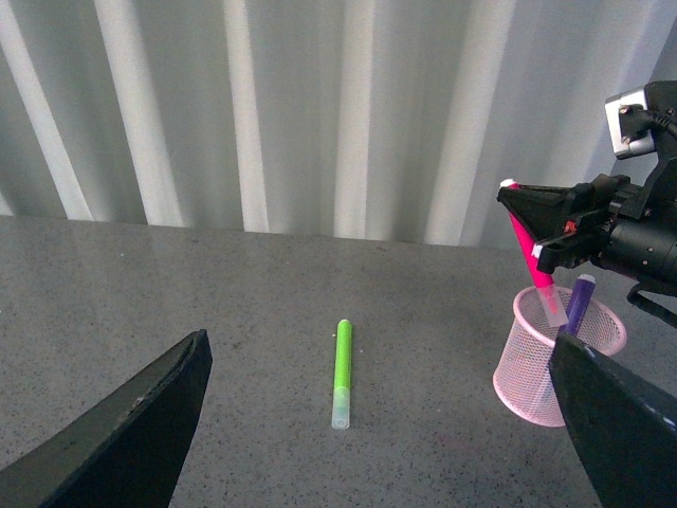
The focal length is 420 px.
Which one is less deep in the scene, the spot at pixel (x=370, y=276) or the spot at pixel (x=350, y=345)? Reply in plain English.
The spot at pixel (x=350, y=345) is the nearer one.
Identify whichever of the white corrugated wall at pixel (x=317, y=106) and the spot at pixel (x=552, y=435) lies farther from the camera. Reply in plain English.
It's the white corrugated wall at pixel (x=317, y=106).
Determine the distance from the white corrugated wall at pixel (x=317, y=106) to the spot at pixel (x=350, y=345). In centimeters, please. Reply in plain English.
I'd say 34.6 centimetres.
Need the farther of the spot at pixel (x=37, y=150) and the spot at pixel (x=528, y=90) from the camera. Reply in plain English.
The spot at pixel (x=37, y=150), it's more distant.
